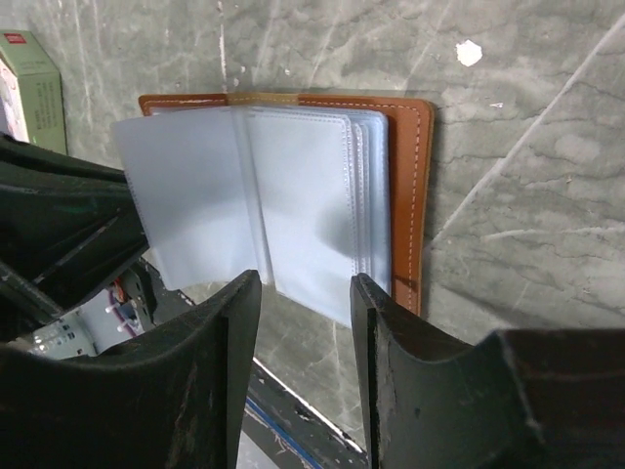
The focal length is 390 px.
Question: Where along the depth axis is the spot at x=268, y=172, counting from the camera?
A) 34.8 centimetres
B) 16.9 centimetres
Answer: B

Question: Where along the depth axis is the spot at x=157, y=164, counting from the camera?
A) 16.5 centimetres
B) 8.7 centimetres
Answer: A

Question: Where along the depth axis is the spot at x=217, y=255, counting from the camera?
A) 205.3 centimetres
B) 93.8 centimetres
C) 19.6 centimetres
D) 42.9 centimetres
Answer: C

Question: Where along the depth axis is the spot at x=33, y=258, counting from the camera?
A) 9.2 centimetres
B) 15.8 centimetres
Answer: B

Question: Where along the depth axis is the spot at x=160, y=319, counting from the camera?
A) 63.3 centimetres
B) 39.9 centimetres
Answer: B

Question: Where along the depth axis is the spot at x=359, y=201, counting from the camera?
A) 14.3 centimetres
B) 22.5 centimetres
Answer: A

